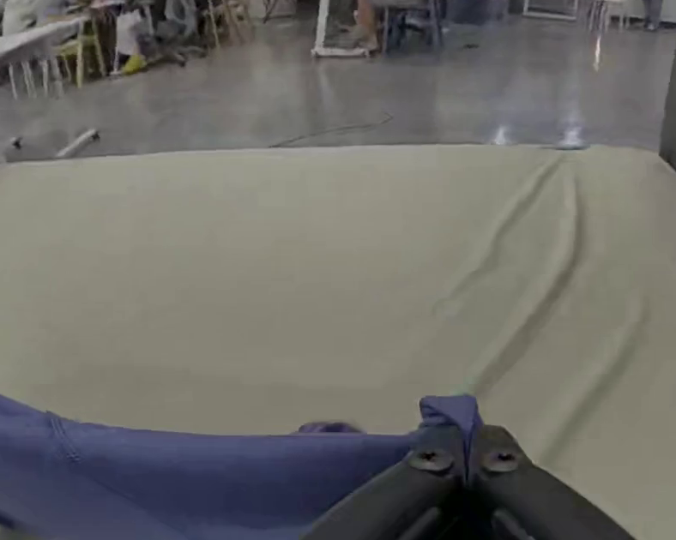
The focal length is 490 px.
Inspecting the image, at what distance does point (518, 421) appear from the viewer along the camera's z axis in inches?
18.93

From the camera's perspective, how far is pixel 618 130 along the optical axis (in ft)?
7.69

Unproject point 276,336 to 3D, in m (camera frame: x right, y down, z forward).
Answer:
(-0.082, 0.086, 0.638)

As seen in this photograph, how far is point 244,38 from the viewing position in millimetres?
5070

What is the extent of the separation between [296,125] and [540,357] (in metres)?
2.31

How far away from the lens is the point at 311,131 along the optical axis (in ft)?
8.30

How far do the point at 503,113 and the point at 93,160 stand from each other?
2232 millimetres

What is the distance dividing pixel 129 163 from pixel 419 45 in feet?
12.22

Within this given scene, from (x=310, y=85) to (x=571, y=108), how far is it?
1.79 m

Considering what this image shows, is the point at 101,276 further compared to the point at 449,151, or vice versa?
the point at 449,151

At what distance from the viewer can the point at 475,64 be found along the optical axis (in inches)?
140.56

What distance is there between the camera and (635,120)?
2.46m

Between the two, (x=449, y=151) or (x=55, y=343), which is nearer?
(x=55, y=343)

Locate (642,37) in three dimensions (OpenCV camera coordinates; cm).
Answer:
(367.3, -290.5, 471.4)

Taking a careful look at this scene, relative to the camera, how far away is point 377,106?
2.81 m

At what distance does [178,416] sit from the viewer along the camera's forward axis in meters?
0.55

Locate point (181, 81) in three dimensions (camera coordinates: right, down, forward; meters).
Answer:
(-1.362, -1.503, 3.776)

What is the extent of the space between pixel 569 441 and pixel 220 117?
9.273ft

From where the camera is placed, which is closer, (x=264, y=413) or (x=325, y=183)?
(x=264, y=413)

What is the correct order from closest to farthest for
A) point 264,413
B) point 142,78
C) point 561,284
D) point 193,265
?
point 264,413, point 561,284, point 193,265, point 142,78

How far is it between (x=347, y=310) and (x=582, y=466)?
14.04 inches

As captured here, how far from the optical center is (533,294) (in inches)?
24.92

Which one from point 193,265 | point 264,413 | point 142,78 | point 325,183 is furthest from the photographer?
point 142,78
